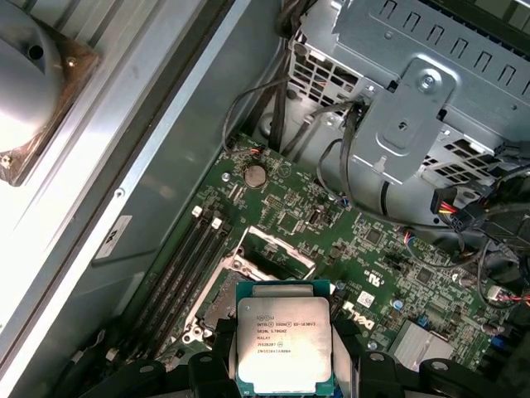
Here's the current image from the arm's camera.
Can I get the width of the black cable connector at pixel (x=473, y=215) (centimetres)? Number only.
1.5
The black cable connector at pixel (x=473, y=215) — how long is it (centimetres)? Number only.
2.4
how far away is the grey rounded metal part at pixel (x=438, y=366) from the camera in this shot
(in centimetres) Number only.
10.2
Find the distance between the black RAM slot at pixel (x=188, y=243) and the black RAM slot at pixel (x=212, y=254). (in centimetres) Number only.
2.4
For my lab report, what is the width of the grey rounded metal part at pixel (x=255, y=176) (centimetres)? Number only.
2.1
